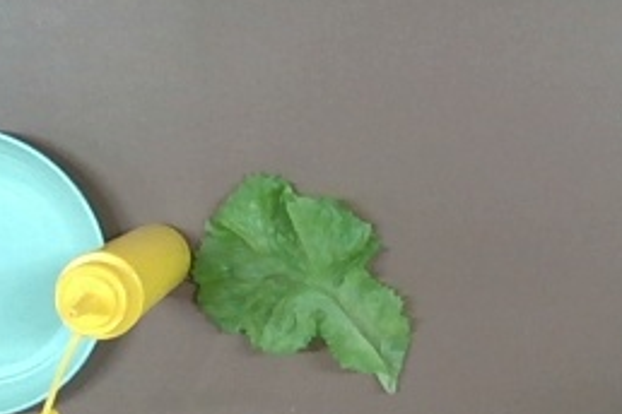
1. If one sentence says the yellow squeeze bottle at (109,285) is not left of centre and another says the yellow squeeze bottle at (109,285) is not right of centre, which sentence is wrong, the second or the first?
The first.
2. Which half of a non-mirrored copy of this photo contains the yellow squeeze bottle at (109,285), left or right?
Left.
